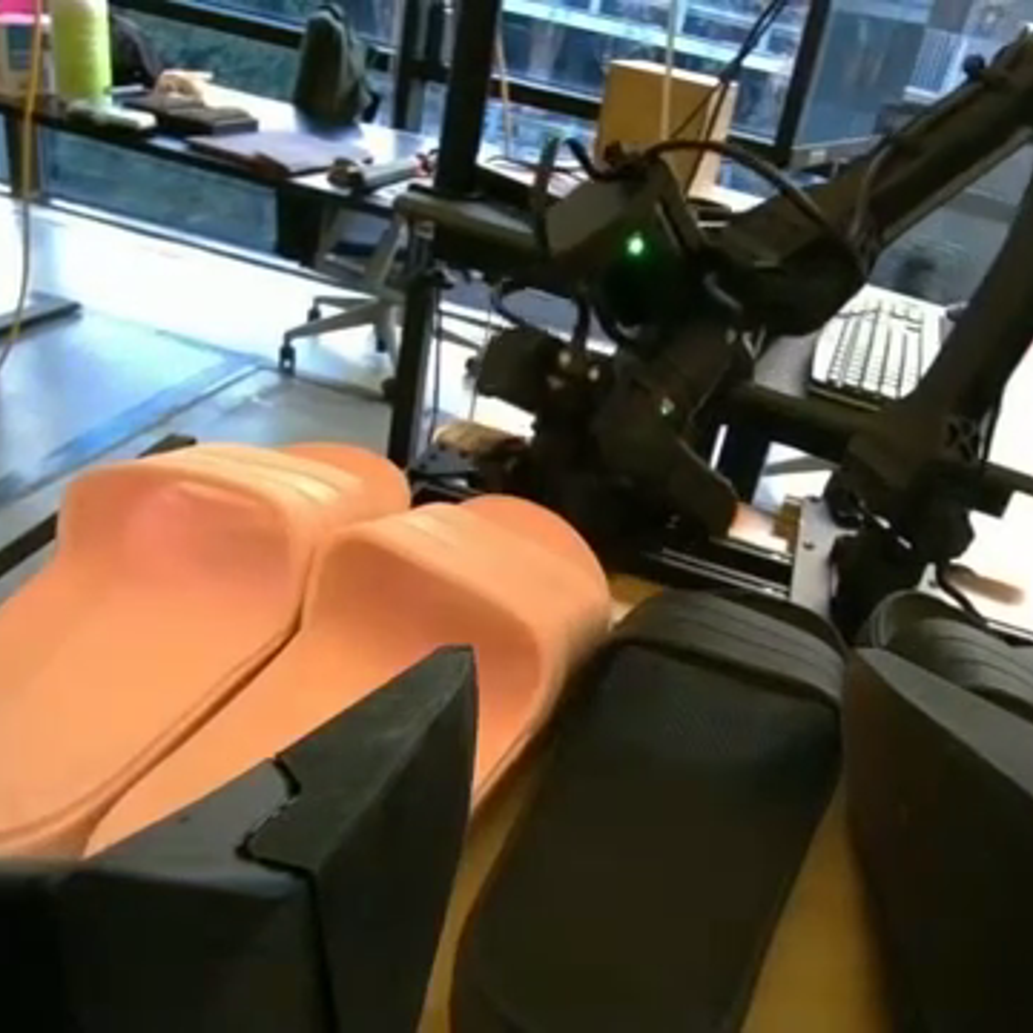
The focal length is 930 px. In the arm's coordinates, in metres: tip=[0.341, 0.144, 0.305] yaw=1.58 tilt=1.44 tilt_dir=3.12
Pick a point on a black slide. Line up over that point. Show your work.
Black slide: at (624, 916)
Spot straight below the gripper: below the picture
Offset right in the picture ≈ 0.029 m
Offset up in the picture ≈ 0.084 m
Picture right, in the arm's axes = (cos(yaw), sin(yaw)) = (cos(1.58), sin(1.58)) = (-0.009, 1.000)
Picture up, in the arm's axes = (-sin(yaw), cos(yaw)) = (-1.000, -0.009)
Move = offset right * picture right + offset up * picture up = 0.029 * (-0.009, 1.000) + 0.084 * (-1.000, -0.009) = (-0.084, 0.028) m
New position = tip + move = (0.341, 0.144) + (-0.084, 0.028) = (0.257, 0.172) m
Length of the move = sqrt((-0.084)^2 + 0.028^2) = 0.089 m
Lined up before the move (within 0.02 m)? 0.089 >= 0.02, so no
